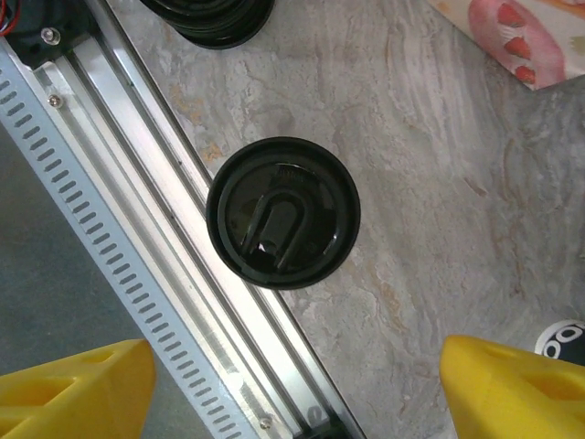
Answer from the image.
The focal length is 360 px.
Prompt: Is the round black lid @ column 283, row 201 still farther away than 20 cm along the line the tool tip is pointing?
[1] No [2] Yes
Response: [1]

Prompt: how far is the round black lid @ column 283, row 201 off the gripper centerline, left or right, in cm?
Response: Left by 0.6 cm.

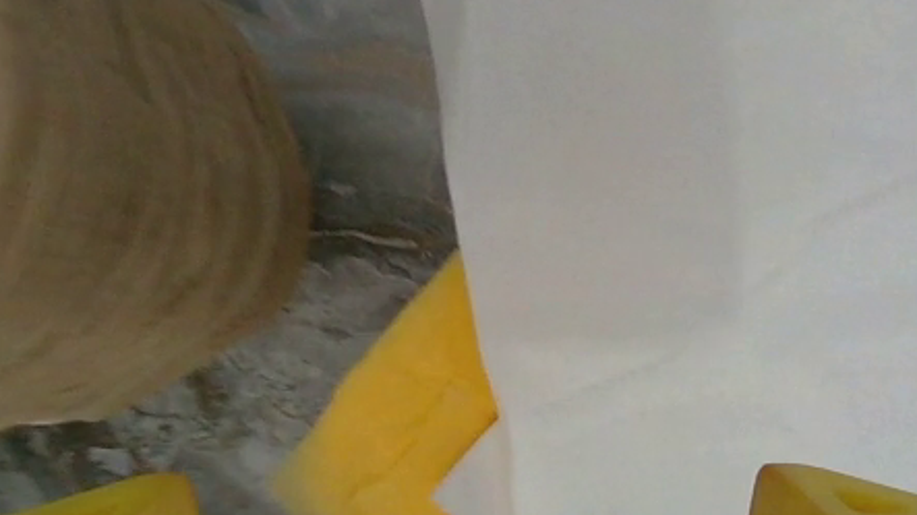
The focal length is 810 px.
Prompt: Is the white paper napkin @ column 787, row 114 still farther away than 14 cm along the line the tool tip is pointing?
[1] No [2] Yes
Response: [1]

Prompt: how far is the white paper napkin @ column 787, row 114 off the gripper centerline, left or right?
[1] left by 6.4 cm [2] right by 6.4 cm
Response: [2]

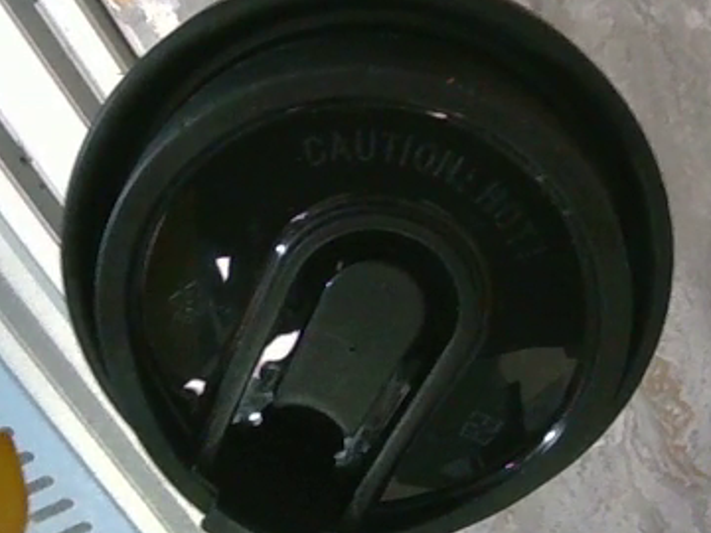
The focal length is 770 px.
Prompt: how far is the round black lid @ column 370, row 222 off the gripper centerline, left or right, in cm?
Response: Left by 0.1 cm.

